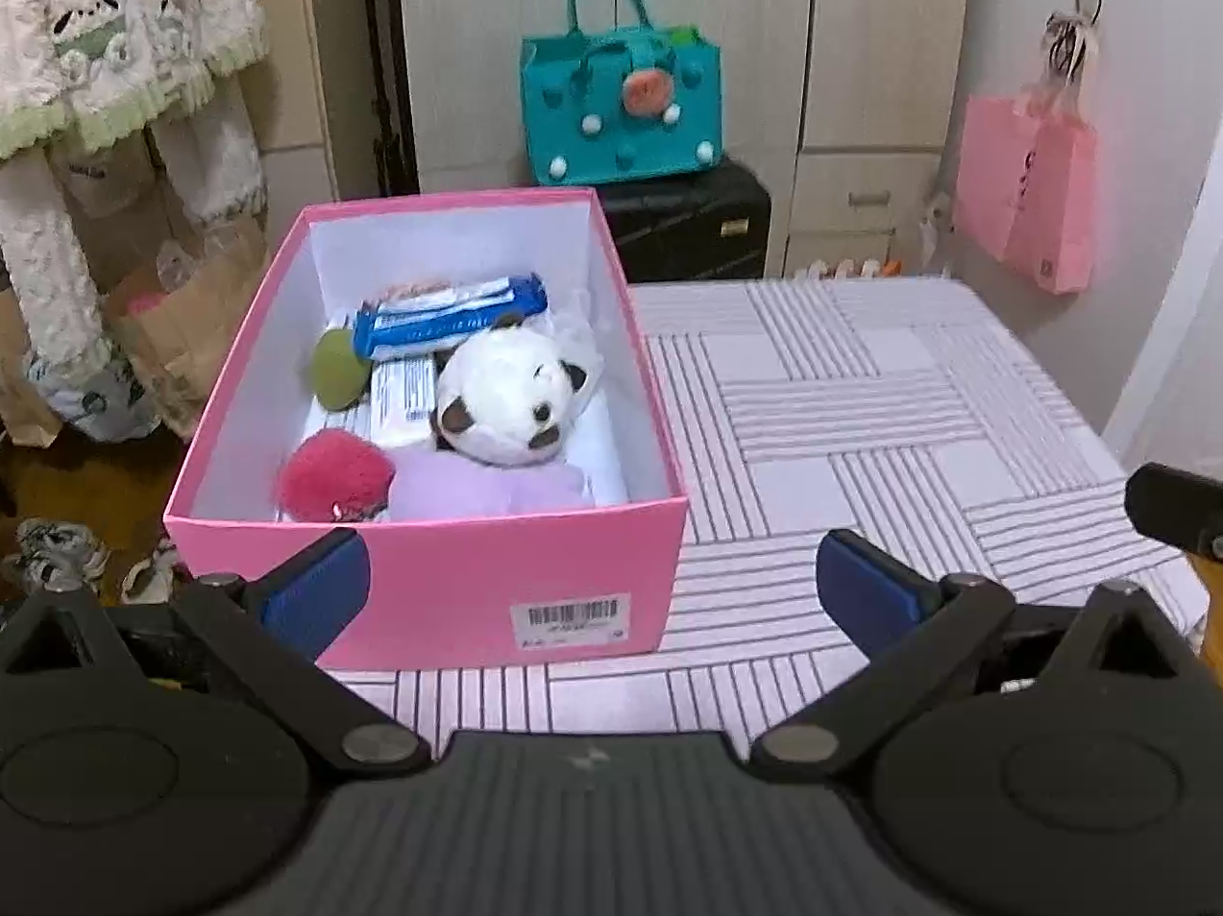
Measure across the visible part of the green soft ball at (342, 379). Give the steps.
Actual span ~ 4.6 cm
Edges: (318, 341), (357, 402)
Apparent span = sqrt((357 - 318)**2 + (402 - 341)**2) = 72 px
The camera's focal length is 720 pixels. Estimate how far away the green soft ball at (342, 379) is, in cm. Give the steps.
Distance from the camera = focal length * actual span / apparent span = 720 * 4.6 / 72 = 46.0 cm
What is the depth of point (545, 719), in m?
0.294
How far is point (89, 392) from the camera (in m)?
1.053
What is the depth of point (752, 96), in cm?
119.6
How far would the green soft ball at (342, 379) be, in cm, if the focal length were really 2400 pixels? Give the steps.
Distance from the camera = focal length * actual span / apparent span = 2400 * 4.6 / 72 = 153.3 cm
